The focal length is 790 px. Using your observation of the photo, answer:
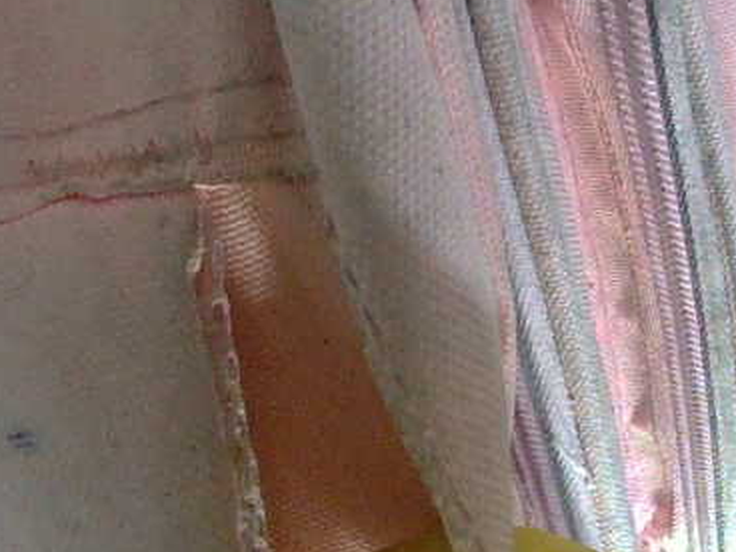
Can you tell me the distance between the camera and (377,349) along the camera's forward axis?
7.5cm

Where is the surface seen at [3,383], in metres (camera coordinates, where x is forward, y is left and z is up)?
(0.091, 0.039, -0.012)

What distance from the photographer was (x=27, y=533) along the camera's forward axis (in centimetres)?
9.4

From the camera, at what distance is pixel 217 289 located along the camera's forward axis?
86 mm

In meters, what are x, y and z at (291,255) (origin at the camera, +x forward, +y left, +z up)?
(0.085, 0.008, 0.002)

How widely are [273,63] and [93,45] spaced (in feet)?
0.067

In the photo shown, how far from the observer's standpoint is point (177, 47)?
3.24 inches

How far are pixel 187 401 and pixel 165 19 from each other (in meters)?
0.040

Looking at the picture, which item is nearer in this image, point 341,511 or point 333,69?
point 333,69

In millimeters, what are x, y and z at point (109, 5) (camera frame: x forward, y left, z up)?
(85, 26, 28)

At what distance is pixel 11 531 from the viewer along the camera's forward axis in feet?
0.309

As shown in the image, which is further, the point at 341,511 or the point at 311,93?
the point at 341,511

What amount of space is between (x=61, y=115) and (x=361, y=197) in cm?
3.6

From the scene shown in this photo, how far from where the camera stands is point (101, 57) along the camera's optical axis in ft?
0.280

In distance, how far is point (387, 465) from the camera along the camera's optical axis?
0.090m

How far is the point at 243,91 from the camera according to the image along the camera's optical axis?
3.18 inches

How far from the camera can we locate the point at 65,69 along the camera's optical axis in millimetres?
87

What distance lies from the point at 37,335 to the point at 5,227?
0.039 ft
